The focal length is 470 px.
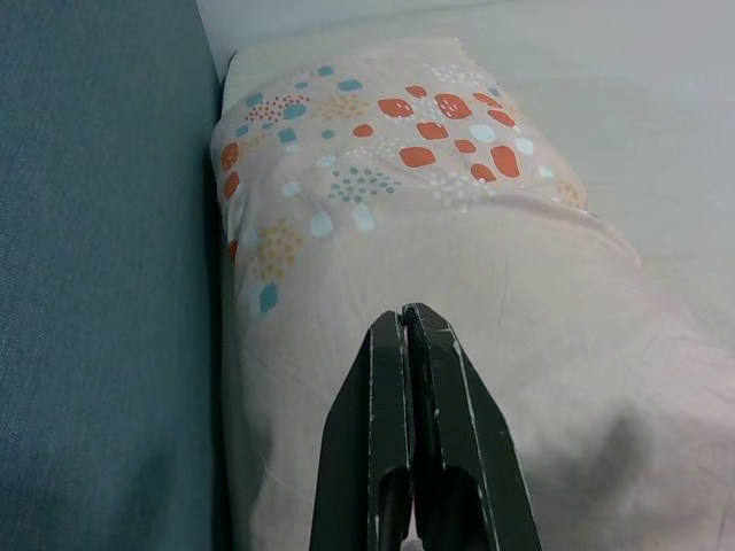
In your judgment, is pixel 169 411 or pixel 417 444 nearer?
pixel 417 444

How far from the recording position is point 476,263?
0.350 metres

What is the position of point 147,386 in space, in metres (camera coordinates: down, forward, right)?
(0.074, 0.310, -0.151)

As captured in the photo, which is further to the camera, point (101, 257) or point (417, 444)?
point (101, 257)

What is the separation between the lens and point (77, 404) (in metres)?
0.226

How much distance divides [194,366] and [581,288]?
0.328 meters

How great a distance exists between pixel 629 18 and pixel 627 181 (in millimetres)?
451

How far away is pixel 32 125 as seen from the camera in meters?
0.223

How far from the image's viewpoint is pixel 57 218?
0.763ft

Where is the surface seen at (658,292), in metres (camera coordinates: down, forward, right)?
(0.014, 0.373, 0.228)

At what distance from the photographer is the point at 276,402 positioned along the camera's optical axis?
32.3cm

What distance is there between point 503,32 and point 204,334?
705 millimetres

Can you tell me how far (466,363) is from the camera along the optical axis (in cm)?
8.1

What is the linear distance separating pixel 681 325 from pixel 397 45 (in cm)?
43.6

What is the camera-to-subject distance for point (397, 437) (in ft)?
0.227

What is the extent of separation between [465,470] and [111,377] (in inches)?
10.21

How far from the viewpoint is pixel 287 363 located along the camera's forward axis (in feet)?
1.091

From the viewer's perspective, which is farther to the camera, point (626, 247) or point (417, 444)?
point (626, 247)

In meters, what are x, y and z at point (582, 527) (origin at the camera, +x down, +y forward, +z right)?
(0.168, 0.309, 0.138)

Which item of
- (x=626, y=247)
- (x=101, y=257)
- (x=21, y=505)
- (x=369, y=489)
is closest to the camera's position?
(x=369, y=489)

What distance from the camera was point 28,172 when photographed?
21.4 cm

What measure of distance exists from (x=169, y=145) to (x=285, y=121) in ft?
0.373

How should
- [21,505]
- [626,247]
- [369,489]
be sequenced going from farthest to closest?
[626,247] > [21,505] > [369,489]
